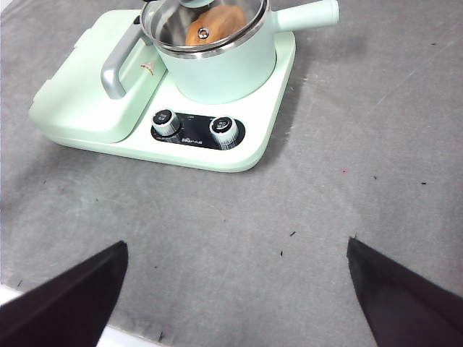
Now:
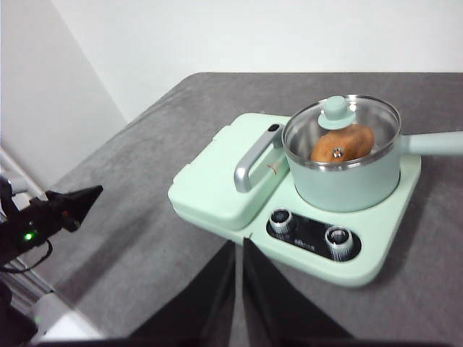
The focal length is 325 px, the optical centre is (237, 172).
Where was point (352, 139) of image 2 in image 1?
[224, 21]
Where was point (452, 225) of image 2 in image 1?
[325, 100]
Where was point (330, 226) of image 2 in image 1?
[214, 118]
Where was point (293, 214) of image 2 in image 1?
[177, 113]
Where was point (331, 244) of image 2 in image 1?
[217, 135]
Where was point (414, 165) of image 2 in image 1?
[288, 45]
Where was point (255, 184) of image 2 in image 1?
[129, 88]
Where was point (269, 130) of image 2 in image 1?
[134, 23]
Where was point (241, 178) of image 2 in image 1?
[110, 81]
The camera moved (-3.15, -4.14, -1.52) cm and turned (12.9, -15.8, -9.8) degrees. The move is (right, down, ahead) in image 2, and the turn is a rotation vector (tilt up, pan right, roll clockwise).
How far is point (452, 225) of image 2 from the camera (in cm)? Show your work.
In image 1: (325, 100)
Lens distortion: small
Without the rotation = (325, 100) rotated by (-12.9, 15.8, 9.8) degrees = (435, 196)
Shift in y = 196 - 225 = -29 px
Pixels from centre = 196 - 172 = 24 px
Depth = (focal length * move down - pixels from centre * move ahead) / shift = (325 * (-4.14) - 24 * (-1.52)) / (-29) = (-1345.5 - (-36.48)) / (-29) = -1309.02 / (-29) = 45.1 cm
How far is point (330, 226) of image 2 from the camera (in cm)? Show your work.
In image 1: (214, 118)
Lens distortion: small
Without the rotation = (214, 118) rotated by (-12.9, 15.8, 9.8) degrees = (308, 196)
Shift in y = 196 - 226 = -30 px
Pixels from centre = 196 - 172 = 24 px
Depth = (focal length * move down - pixels from centre * move ahead) / shift = (325 * (-4.14) - 24 * (-1.52)) / (-30) = (-1345.5 - (-36.48)) / (-30) = -1309.02 / (-30) = 43.6 cm
